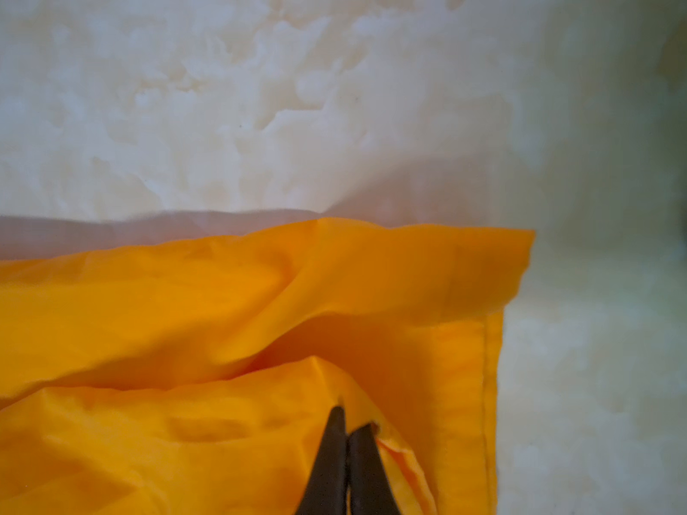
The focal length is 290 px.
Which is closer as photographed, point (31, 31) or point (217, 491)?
point (31, 31)

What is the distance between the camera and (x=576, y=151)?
10.6 centimetres

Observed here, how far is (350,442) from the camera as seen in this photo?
0.249 ft

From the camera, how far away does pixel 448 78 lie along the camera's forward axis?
0.343 feet

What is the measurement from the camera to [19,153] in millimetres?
130

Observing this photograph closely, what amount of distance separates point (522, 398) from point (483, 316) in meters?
0.046

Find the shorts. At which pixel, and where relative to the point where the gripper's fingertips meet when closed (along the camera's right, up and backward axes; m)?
[203, 311], offset (-0.062, 0.027, -0.035)

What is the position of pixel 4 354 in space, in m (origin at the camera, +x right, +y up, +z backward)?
(-0.166, -0.044, -0.142)

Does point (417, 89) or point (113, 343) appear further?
point (113, 343)

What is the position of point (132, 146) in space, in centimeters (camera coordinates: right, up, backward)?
(-9.0, 4.4, -12.4)

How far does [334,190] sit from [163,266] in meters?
0.079

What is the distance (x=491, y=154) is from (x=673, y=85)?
61 mm

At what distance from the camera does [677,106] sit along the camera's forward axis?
99 mm

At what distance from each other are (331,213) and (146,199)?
84mm

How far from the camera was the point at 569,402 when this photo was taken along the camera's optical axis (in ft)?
0.435

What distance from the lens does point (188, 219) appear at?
130 millimetres

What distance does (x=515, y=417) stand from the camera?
138mm
